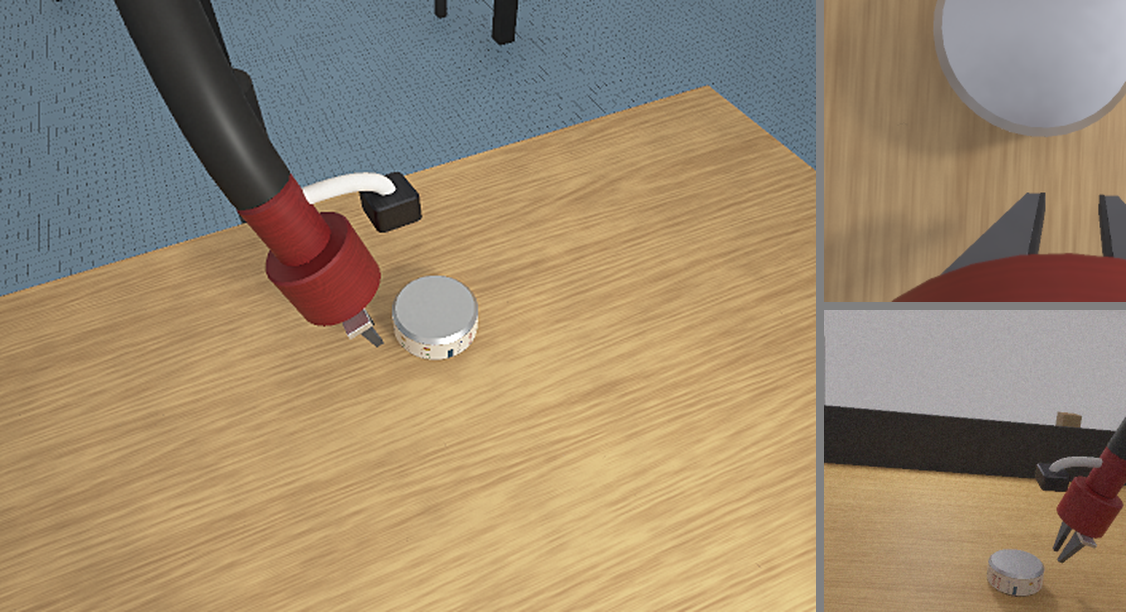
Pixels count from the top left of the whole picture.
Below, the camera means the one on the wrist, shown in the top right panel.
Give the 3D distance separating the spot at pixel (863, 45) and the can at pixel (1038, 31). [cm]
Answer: 8.5 centimetres
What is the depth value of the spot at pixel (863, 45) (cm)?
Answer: 16.2 centimetres
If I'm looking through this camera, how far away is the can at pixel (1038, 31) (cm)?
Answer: 11.7 centimetres
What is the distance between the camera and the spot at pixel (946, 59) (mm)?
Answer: 124 millimetres
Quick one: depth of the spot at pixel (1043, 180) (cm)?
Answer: 16.0 centimetres
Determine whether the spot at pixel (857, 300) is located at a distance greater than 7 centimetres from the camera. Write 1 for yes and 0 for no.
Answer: 1
